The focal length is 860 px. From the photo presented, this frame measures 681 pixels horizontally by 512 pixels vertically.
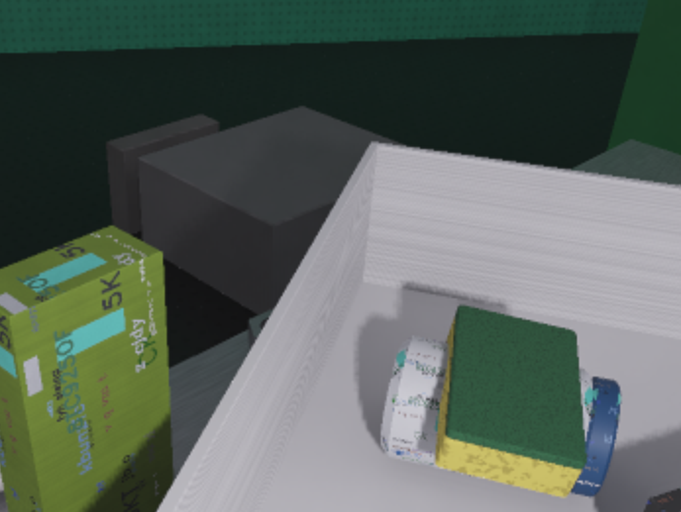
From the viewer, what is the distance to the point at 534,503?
506 millimetres

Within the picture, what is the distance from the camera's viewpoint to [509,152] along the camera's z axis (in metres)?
2.780

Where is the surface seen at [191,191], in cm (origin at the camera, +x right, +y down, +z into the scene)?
(-32.4, -13.6, 188.2)

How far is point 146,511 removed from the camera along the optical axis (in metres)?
0.469

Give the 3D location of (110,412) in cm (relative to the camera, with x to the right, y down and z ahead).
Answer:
(-11.5, 7.8, 41.8)

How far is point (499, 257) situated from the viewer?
26.82 inches

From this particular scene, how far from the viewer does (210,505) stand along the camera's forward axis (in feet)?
1.226

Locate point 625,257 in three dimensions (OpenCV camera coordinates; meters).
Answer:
(0.207, 0.004, 0.658)

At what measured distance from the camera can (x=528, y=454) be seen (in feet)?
1.410

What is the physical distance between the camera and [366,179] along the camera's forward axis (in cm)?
63.8

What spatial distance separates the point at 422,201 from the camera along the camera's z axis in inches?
26.56

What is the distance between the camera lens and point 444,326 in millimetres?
668
